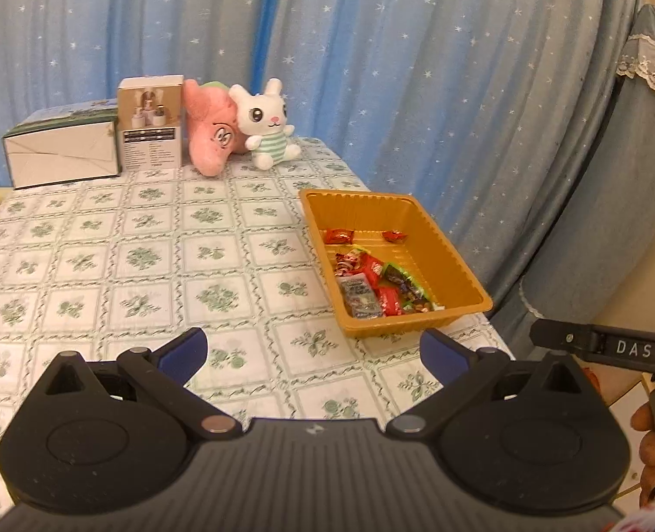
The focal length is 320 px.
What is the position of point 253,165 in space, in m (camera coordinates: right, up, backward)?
(-0.160, 0.216, -0.667)

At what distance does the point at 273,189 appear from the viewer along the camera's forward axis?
60.5 cm

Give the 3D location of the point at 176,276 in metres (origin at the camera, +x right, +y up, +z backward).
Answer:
(-0.200, -0.016, -0.401)

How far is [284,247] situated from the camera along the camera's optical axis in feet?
1.601

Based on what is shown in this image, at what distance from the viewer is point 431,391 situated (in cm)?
34.9

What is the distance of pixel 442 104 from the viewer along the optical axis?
2.814 ft

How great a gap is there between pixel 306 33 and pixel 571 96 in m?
0.894

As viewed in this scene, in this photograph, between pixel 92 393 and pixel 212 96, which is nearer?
pixel 92 393

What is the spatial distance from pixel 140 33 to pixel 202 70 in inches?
8.91

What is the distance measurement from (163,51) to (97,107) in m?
0.284

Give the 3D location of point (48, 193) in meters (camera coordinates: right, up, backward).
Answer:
(-0.547, 0.136, -0.453)

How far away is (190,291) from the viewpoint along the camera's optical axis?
0.387m

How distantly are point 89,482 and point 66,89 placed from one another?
1081 mm

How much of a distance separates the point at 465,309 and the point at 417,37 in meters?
0.787

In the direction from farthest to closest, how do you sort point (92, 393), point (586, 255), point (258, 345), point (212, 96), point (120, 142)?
point (586, 255)
point (212, 96)
point (120, 142)
point (258, 345)
point (92, 393)

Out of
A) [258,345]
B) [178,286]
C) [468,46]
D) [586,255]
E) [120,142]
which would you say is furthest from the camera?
[586,255]

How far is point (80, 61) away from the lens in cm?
57.7

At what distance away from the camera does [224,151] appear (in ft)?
2.003

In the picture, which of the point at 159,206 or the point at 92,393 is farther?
the point at 159,206

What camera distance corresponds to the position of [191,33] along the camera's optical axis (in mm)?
634

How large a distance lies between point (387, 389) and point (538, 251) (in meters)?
1.202

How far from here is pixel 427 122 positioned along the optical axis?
2.892 ft

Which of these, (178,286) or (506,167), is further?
(506,167)
